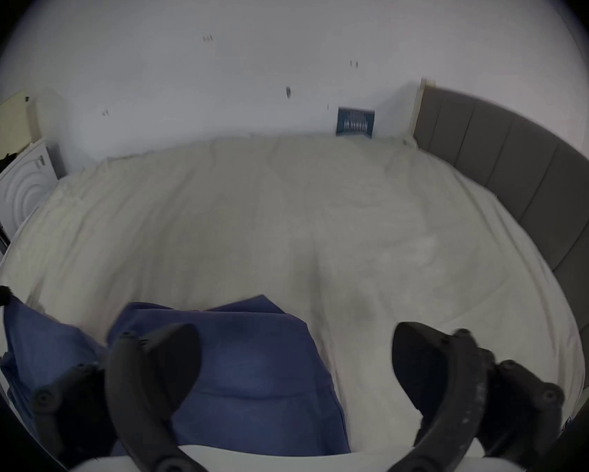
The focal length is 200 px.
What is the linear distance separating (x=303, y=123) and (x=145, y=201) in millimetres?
712

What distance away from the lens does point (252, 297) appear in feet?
0.736

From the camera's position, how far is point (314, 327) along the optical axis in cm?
20.0

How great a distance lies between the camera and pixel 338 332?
0.195m

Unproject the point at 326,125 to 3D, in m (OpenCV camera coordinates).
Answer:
(0.146, -0.499, 0.804)

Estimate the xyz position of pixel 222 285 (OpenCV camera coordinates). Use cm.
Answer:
(-9.1, 6.2, 23.5)

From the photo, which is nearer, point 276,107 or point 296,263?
point 296,263

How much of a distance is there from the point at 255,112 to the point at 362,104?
0.481 m

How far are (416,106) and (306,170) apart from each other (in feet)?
2.357

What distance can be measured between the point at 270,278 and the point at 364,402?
0.586 ft

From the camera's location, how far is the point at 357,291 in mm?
229

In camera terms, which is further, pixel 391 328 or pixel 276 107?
pixel 276 107

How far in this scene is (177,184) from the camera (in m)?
0.420

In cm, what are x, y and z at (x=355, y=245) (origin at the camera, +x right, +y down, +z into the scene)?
(9.0, 1.5, 28.1)

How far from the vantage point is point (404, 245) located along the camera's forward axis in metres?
0.278

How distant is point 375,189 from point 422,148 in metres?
0.515

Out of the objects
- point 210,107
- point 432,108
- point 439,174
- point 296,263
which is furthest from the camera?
point 210,107

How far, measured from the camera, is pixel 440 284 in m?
0.225

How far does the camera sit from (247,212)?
338 mm

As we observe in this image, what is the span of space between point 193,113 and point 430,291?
1.024 m

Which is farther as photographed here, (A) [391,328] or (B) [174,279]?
(B) [174,279]

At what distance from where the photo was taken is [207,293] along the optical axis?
0.739 feet

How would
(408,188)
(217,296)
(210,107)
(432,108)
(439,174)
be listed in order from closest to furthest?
1. (217,296)
2. (408,188)
3. (439,174)
4. (432,108)
5. (210,107)
